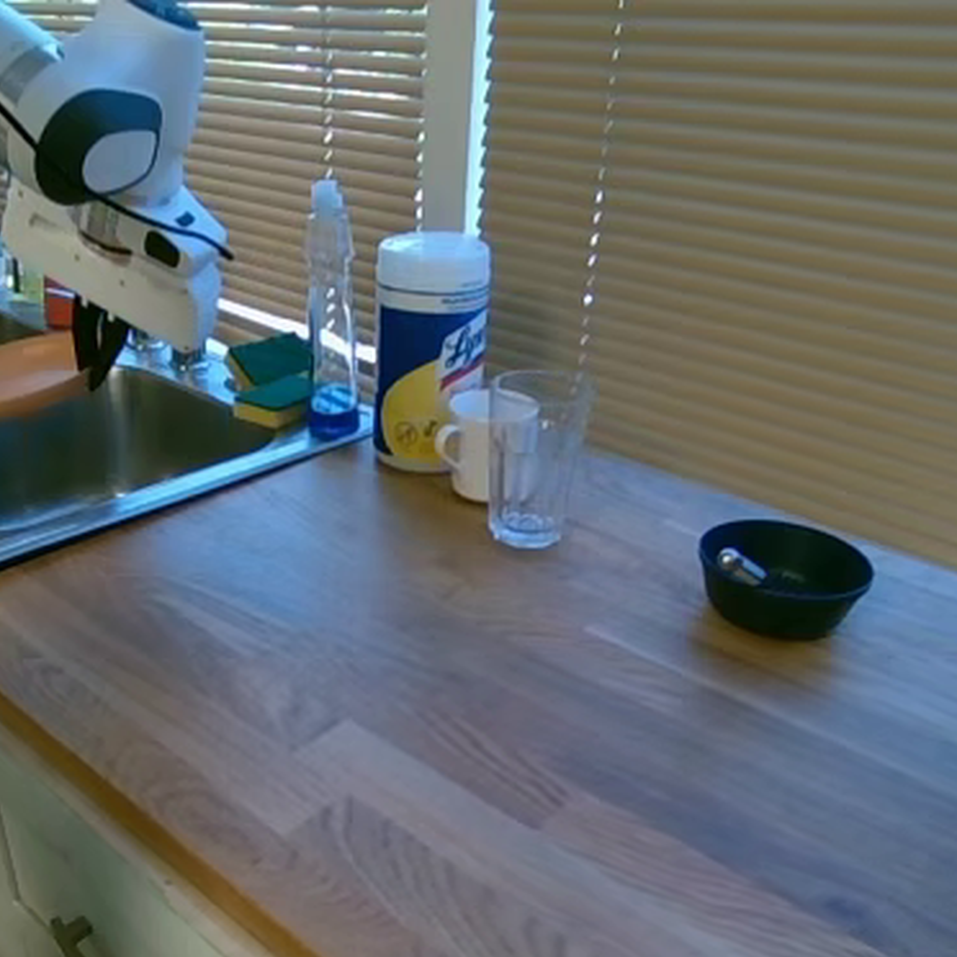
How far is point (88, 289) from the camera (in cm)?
87.2
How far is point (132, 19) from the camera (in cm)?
68.6
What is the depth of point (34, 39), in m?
0.67
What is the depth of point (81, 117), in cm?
66.2
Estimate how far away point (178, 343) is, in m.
0.87
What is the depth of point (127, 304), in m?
0.86
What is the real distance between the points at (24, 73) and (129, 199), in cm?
13.1
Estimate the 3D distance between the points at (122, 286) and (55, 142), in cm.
19.5
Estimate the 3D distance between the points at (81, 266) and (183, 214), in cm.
10.9
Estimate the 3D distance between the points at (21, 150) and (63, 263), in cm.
19.4
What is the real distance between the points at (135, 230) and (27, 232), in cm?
12.9
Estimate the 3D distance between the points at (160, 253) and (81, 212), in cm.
6.9
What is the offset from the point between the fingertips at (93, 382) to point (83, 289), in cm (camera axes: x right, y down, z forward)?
1.3, -6.0, -8.6
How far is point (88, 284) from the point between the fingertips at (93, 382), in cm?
11.2
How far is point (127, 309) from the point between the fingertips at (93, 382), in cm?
11.3
